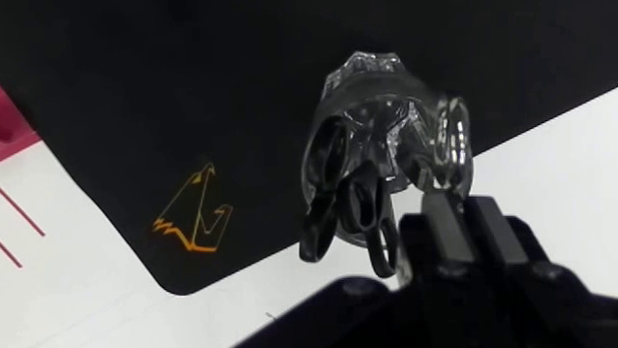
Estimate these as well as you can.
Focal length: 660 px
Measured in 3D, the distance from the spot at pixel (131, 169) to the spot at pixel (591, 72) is 294 millimeters.
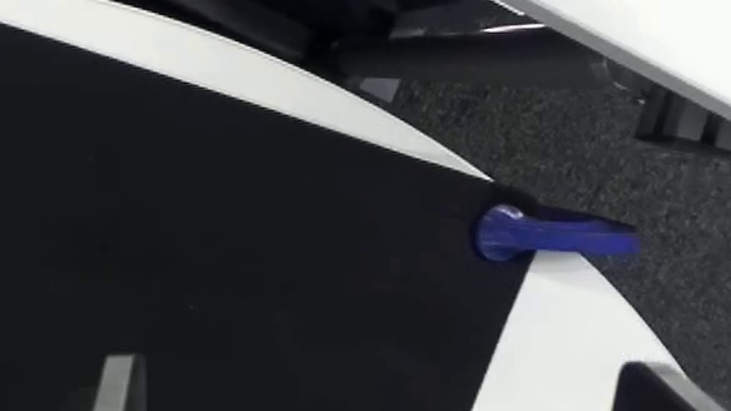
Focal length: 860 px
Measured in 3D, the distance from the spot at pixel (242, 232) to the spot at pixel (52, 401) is 128 millimeters.
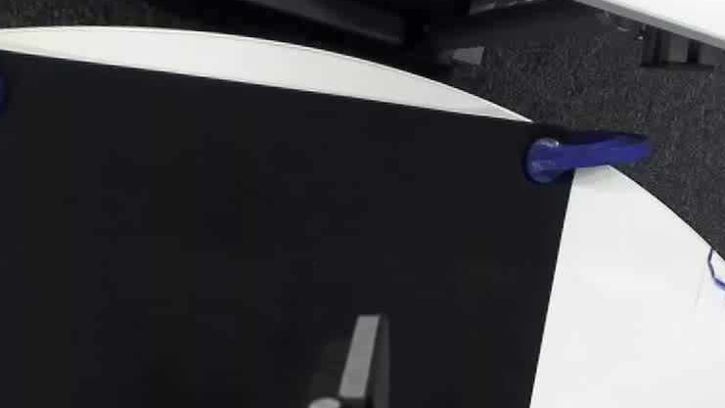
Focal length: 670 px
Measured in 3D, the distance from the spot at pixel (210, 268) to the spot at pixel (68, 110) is 116 millimeters.
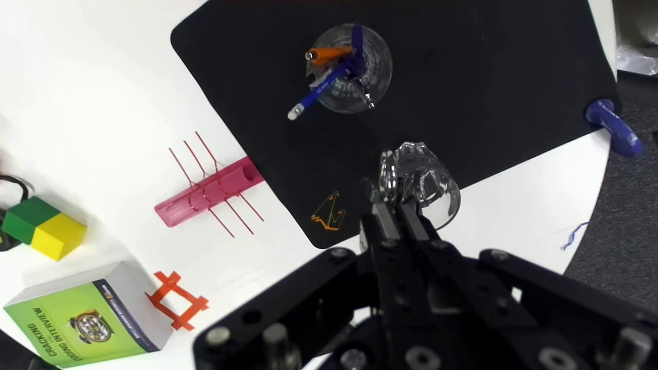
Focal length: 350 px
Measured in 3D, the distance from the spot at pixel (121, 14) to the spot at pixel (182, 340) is 573 millimeters.
